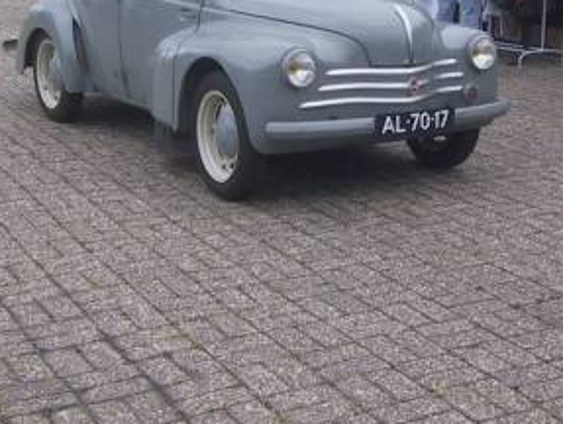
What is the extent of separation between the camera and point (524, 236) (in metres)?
6.26

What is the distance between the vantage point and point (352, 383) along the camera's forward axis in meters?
4.44

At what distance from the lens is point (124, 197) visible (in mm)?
7002

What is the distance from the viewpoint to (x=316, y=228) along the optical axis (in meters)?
6.40

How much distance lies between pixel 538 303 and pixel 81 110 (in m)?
4.96

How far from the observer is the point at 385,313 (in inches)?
202

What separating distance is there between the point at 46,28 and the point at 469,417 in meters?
5.66

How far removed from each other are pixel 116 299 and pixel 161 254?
66cm

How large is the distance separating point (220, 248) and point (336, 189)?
4.41ft

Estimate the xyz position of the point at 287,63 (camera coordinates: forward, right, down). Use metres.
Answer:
(6.45, 0.03, -0.79)

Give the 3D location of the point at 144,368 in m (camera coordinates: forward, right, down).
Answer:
(4.60, -0.51, 0.58)

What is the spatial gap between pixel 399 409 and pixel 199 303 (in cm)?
131

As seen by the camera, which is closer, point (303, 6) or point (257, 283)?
point (257, 283)

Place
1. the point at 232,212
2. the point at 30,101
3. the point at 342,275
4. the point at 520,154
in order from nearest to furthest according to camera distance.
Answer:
the point at 342,275 → the point at 232,212 → the point at 520,154 → the point at 30,101

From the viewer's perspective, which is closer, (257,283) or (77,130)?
(257,283)

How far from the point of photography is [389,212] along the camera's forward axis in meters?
6.71

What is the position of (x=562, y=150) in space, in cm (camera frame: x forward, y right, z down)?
(837, 195, -43)

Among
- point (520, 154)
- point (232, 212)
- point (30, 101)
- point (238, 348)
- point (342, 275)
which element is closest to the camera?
point (238, 348)

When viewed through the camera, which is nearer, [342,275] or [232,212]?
[342,275]

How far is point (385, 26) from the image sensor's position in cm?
682

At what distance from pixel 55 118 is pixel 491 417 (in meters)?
5.65

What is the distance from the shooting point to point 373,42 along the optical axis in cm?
674

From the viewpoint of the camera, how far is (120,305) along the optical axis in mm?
5245
